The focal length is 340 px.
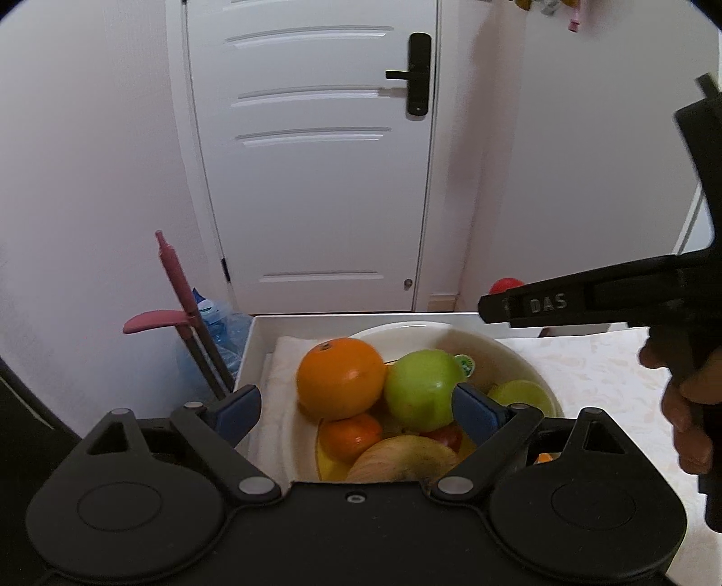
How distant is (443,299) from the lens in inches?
56.43

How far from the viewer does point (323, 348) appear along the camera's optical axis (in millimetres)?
212

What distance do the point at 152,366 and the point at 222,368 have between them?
490mm

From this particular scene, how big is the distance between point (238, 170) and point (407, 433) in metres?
1.076

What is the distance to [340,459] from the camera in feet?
0.679

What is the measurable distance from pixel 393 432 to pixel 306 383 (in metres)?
0.066

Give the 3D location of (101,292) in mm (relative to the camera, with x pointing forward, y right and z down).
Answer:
(595, -578, -44)

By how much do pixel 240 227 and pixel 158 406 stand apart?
2.260 feet

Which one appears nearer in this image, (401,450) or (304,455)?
(401,450)

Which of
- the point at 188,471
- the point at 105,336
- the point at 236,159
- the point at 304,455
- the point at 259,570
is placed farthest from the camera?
the point at 236,159

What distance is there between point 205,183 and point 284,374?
102.2 centimetres

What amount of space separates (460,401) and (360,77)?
102.3 cm

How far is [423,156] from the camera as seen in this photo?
100.9 cm

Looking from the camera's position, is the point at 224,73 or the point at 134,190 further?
the point at 224,73

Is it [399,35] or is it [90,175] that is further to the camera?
[399,35]

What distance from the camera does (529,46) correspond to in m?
0.574

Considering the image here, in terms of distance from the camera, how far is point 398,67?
81.2 centimetres

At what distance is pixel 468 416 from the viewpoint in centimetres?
12.4

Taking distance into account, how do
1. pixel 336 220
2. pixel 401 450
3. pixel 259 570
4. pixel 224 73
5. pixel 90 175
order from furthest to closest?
pixel 336 220 > pixel 224 73 > pixel 90 175 > pixel 401 450 > pixel 259 570

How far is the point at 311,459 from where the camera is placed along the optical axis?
0.689 feet

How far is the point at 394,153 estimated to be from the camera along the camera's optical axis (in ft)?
3.292

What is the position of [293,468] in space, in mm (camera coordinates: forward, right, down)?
(185, -39, 94)

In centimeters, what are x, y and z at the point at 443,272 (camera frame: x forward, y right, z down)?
(133.8, 34.8, -16.3)
